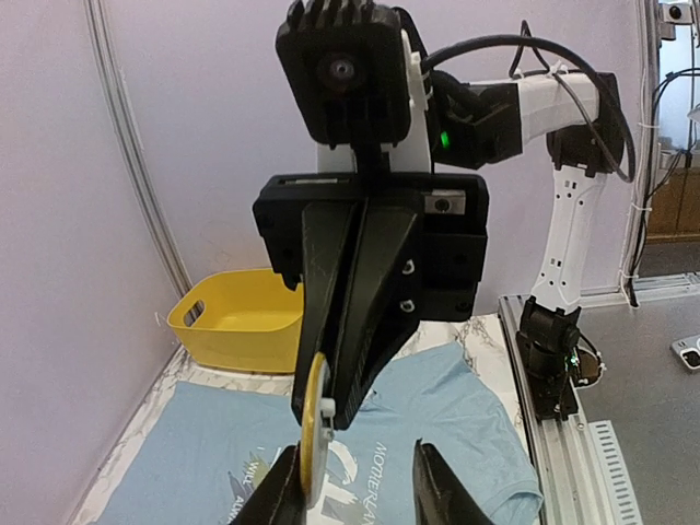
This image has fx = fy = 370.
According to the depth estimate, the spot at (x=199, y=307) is 0.81 meters from the camera.
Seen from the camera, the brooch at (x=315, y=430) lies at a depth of 0.09 meters.
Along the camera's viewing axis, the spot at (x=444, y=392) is 0.55 meters out.
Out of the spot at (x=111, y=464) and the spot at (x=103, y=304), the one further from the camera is the spot at (x=103, y=304).
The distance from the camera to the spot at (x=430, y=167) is 0.16 meters.
